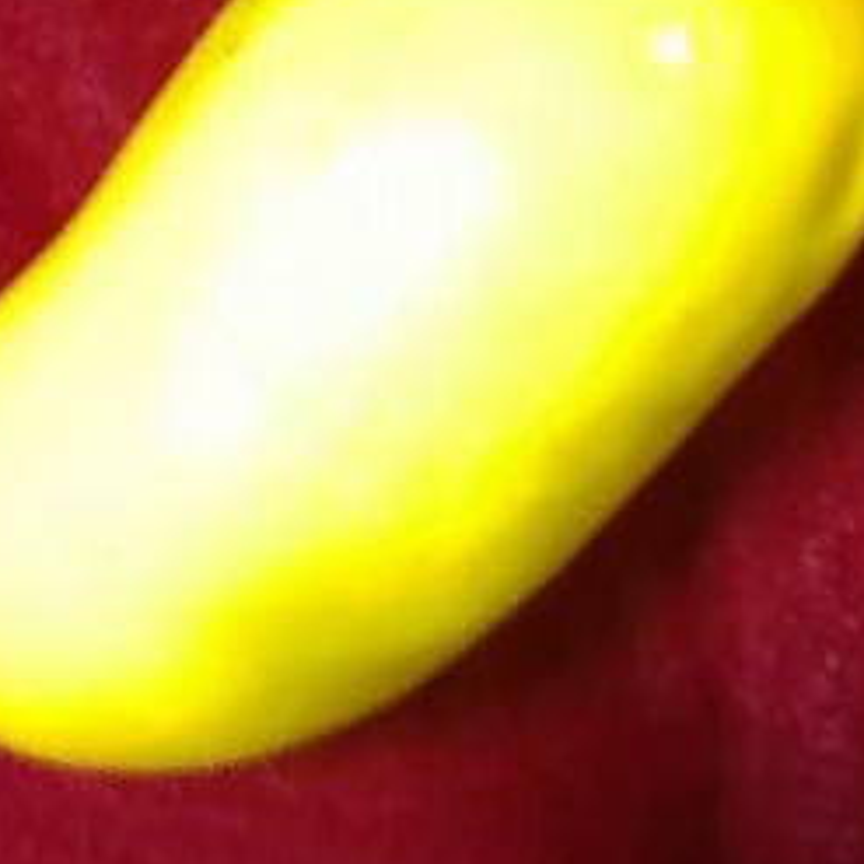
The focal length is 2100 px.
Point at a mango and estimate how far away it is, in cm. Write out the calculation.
Position in the image: (526, 145)
Edges: (173, 76), (621, 498)
Size in the image = √((621 - 173)² + (498 - 76)²) = 615 px
Physical size ≈ 5.7 cm
Distance from the camera = focal length · physical size / size in the image = 2100 · 5.7 / 615 = 19.5 cm
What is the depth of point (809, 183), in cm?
18.6
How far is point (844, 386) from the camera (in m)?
0.233
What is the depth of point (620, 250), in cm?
18.1
